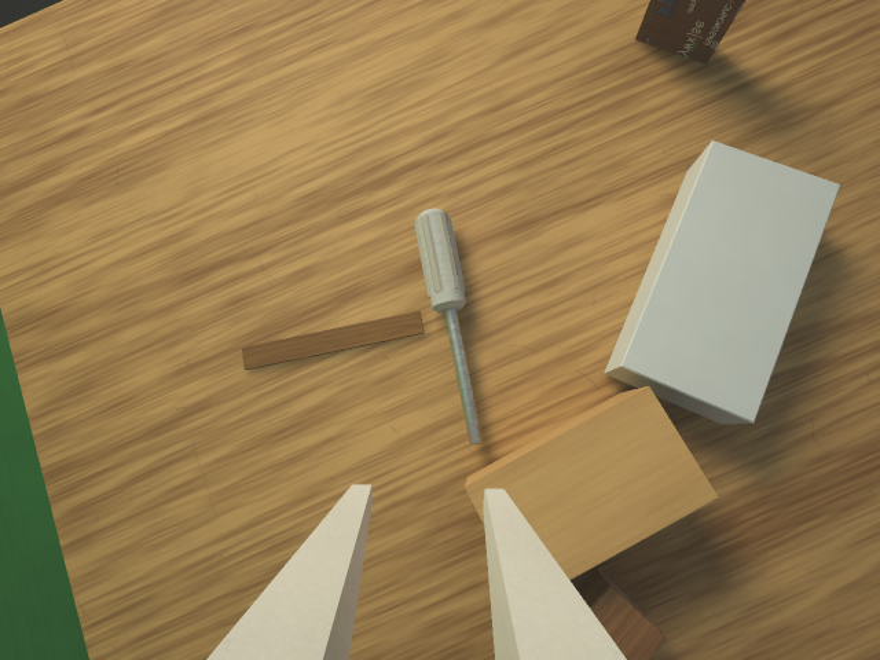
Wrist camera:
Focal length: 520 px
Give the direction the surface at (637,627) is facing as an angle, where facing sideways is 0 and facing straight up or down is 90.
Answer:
90 deg.
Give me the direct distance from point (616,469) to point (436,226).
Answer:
0.166 meters.
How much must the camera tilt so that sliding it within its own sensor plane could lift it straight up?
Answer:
79 deg.
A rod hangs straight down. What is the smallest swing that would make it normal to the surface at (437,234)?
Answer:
8 deg.
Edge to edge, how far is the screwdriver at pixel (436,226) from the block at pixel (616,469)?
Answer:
0.013 meters.
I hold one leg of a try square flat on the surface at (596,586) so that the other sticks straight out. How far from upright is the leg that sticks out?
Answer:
90 deg.
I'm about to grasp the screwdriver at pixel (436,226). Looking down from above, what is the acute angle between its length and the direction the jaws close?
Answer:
77 deg.
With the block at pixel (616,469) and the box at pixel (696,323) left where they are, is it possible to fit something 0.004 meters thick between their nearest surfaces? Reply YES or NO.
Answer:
YES.
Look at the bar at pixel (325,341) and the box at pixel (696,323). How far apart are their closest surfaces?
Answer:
0.109 meters.
